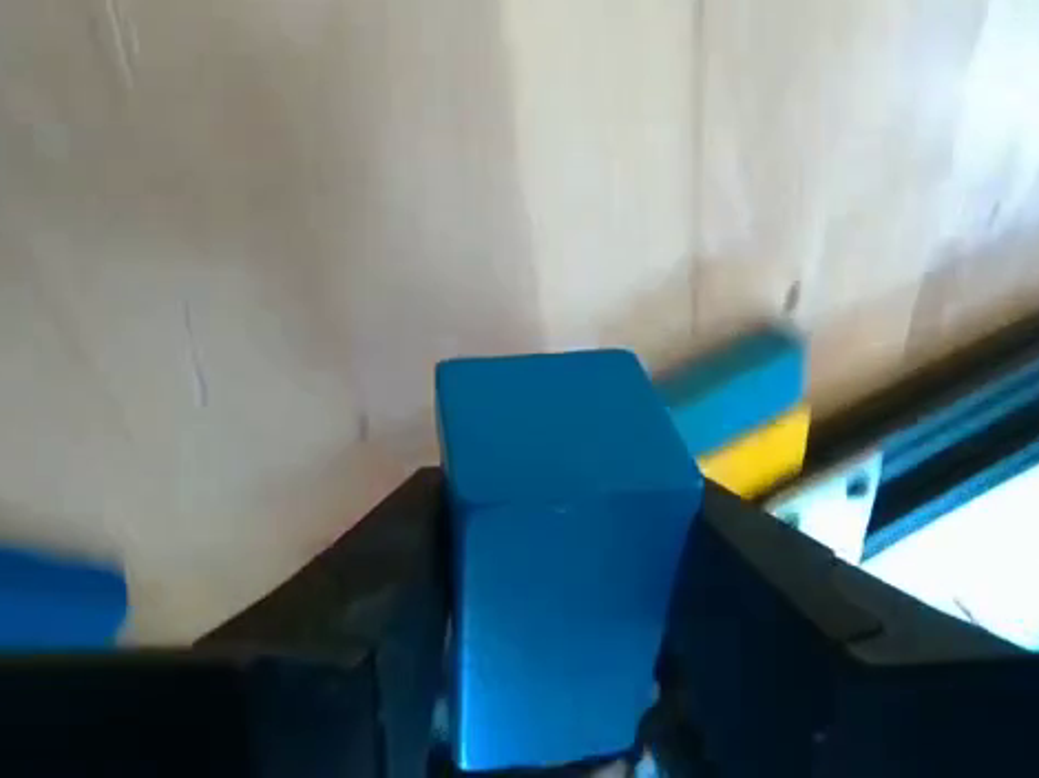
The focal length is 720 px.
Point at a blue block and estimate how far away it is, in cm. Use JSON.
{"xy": [569, 465], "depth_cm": 8.6}
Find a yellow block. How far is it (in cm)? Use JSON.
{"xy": [761, 458], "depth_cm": 22.5}
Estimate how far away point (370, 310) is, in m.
0.160
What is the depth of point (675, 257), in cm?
19.1
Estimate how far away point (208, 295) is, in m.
0.142
